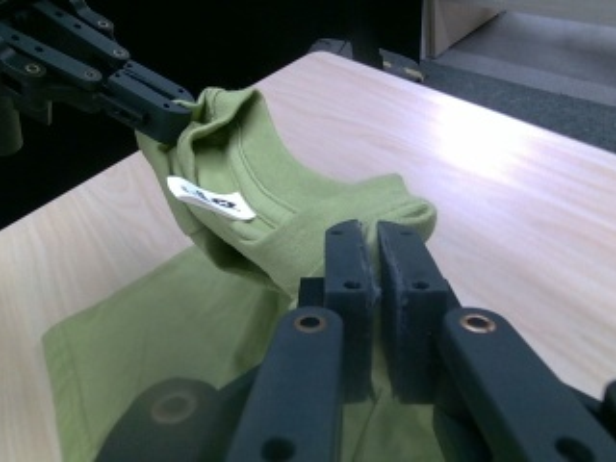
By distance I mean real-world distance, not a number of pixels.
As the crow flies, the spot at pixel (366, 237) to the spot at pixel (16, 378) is 0.381 metres.
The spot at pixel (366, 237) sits 0.100 metres from the camera.
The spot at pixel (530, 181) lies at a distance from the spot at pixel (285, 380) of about 0.364 metres.
